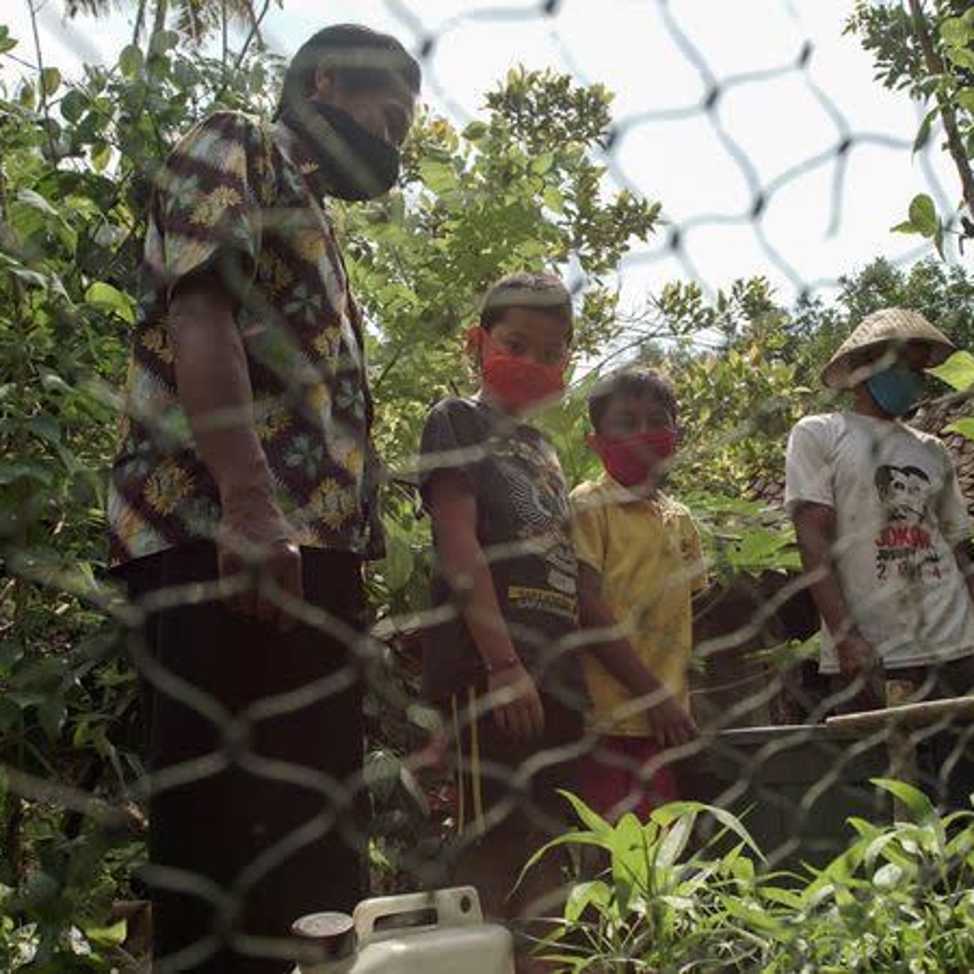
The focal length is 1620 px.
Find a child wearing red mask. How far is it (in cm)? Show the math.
Location: (637, 598)
Endpoints: (633, 369), (641, 814)
Size in the image = √((641 − 633)² + (814 − 369)²) = 445 px
True size ≈ 82.0 cm
Distance from the camera = focal length × true size ÷ size in the image = 1620 × 82.0 ÷ 445 = 298.5 cm
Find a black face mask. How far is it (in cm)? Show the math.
Location: (345, 150)
Endpoints: (293, 104), (388, 189)
Size in the image = √((388 − 293)² + (189 − 104)²) = 127 px
True size ≈ 18.7 cm
Distance from the camera = focal length × true size ÷ size in the image = 1620 × 18.7 ÷ 127 = 238.5 cm
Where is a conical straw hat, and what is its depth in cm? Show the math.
Location: (879, 338)
Endpoints: (821, 371), (933, 325)
Size in the image = √((933 − 821)² + (371 − 325)²) = 121 px
True size ≈ 25.5 cm
Distance from the camera = focal length × true size ÷ size in the image = 1620 × 25.5 ÷ 121 = 341.4 cm
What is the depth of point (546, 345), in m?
2.819
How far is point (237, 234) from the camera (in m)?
2.101
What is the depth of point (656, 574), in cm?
297.7
